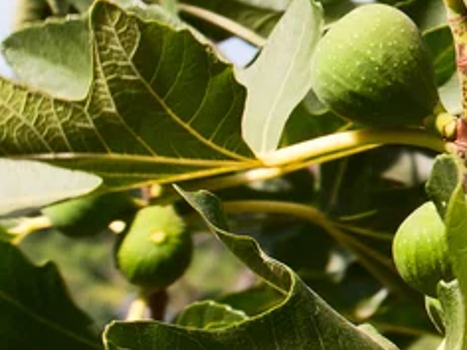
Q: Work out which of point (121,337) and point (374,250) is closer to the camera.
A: point (121,337)
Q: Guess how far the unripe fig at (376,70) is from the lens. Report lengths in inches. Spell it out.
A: twenty-seven inches
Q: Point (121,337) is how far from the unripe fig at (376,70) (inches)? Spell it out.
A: four inches
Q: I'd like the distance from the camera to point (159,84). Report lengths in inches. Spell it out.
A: twenty-seven inches
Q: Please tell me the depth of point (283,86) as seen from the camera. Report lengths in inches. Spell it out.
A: twenty-nine inches
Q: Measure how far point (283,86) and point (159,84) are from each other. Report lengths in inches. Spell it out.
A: two inches
